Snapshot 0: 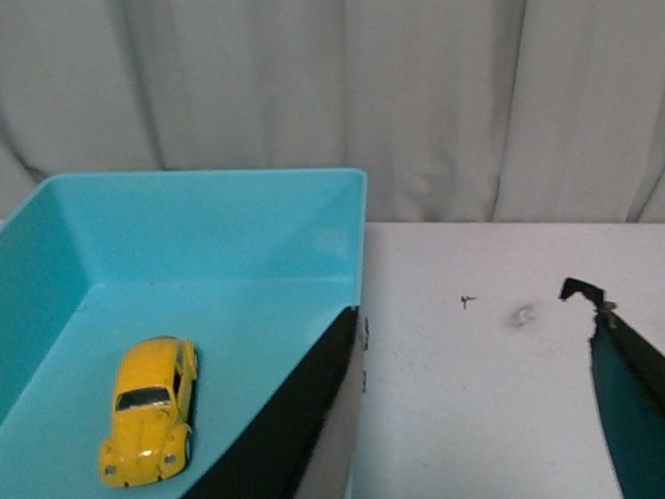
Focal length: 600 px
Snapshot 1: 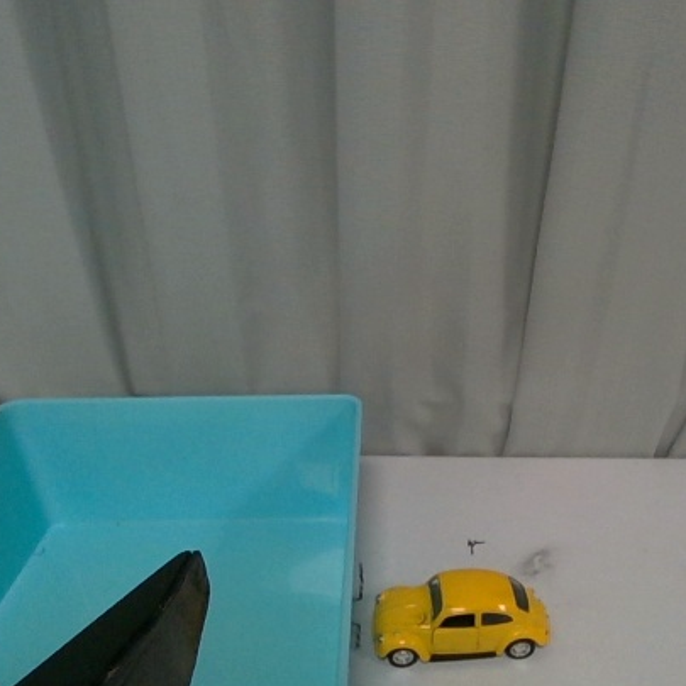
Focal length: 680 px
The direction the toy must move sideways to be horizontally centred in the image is left.
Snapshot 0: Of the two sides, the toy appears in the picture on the left.
